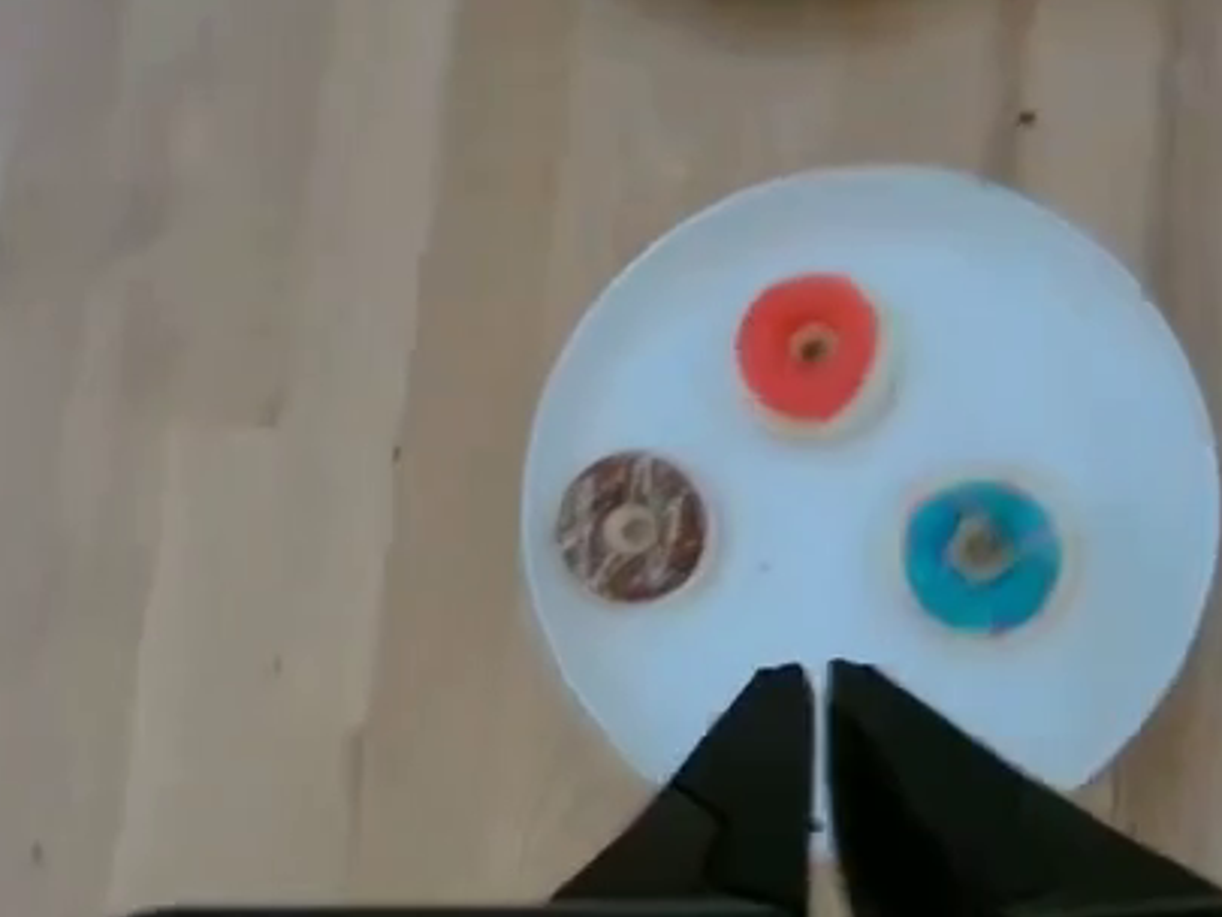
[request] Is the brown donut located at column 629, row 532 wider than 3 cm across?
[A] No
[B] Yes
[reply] [B] Yes
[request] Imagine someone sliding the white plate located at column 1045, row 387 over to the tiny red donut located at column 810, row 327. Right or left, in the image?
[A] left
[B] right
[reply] [A] left
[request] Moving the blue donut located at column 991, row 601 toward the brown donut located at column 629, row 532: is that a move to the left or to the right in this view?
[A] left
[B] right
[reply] [A] left
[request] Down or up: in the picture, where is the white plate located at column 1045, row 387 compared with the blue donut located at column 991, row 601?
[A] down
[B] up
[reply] [B] up
